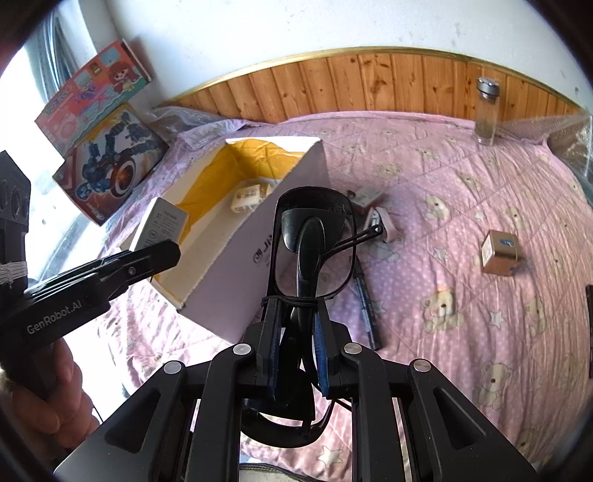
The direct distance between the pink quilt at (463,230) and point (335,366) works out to 34.1 centimetres.
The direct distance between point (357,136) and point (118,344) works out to 71.9 centimetres.
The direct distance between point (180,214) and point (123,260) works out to 5.1 centimetres.
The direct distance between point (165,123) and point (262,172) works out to 67.0 centimetres.
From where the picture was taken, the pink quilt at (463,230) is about 28.8 centimetres away.
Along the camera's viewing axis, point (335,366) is 7.1 centimetres out.
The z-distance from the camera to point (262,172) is 46.1 centimetres.
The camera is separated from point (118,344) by 30.4 centimetres.
